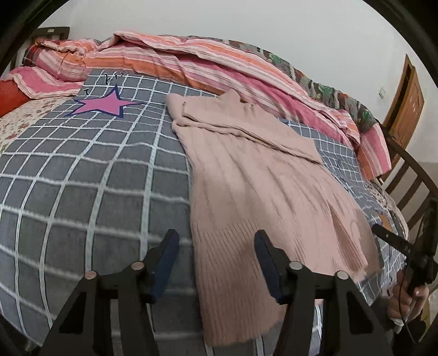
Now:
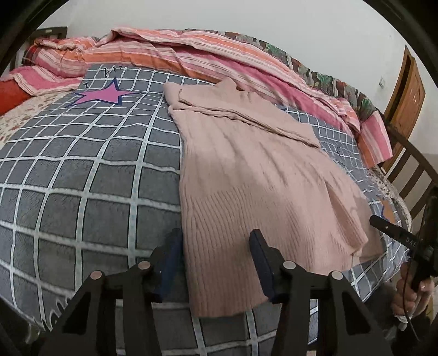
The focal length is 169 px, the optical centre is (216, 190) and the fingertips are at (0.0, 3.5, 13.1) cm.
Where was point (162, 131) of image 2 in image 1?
[167, 152]
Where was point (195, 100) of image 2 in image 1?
[199, 115]
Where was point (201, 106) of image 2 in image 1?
[206, 121]
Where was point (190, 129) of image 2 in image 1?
[196, 150]
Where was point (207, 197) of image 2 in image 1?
[219, 230]
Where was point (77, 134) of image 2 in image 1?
[78, 153]
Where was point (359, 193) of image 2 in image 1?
[359, 210]
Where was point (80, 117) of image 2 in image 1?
[79, 131]
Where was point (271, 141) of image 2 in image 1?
[275, 160]
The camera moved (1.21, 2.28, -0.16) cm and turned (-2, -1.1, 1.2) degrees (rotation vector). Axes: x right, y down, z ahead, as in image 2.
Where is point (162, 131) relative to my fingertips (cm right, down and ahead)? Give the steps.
Same point in image 1: (167, 152)
Lens distortion: too large to triangulate
Depth ≈ 19.5 cm
Right of the camera ≈ -6.8 cm
Down from the camera ≈ -7.3 cm
Offset = (right, down, depth) - fingertips = (-6.8, -7.3, 19.5) - (0.0, 3.5, 13.1) = (-6.8, -10.8, 6.4) cm
Between the fingers? no
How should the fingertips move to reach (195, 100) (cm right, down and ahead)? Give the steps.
Same point in image 1: (199, 115)
Lens distortion: too large to triangulate
Depth ≈ 29.5 cm
Right of the camera ≈ -4.2 cm
Down from the camera ≈ -17.5 cm
Offset = (right, down, depth) - fingertips = (-4.2, -17.5, 29.5) - (0.0, 3.5, 13.1) = (-4.2, -21.0, 16.4) cm
Between the fingers? no
